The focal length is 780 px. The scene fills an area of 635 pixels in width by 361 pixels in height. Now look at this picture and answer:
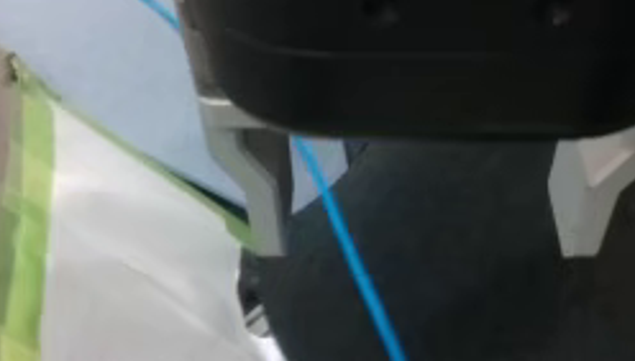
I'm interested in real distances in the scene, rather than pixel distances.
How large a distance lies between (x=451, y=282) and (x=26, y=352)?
16.22 inches

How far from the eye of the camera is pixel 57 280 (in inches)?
22.18

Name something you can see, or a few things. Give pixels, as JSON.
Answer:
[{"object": "blue cable", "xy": [354, 259]}]

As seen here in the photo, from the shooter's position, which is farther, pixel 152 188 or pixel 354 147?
pixel 354 147

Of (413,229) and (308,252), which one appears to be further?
(308,252)

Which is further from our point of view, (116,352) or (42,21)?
(42,21)

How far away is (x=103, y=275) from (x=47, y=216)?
0.205ft

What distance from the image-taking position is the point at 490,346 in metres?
0.726

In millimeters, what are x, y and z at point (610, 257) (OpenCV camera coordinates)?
(270, 71, 701)

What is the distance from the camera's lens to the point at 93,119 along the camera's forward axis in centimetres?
83.4

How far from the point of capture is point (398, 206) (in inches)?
31.77

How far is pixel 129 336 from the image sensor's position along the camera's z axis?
0.599m

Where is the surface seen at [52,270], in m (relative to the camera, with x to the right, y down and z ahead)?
(-0.188, 0.064, 0.567)

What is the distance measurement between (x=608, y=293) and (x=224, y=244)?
0.415 meters

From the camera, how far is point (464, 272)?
0.754m

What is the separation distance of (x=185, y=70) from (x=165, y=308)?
0.415 metres

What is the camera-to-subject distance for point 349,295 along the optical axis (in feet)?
2.616

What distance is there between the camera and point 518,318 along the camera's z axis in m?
0.723
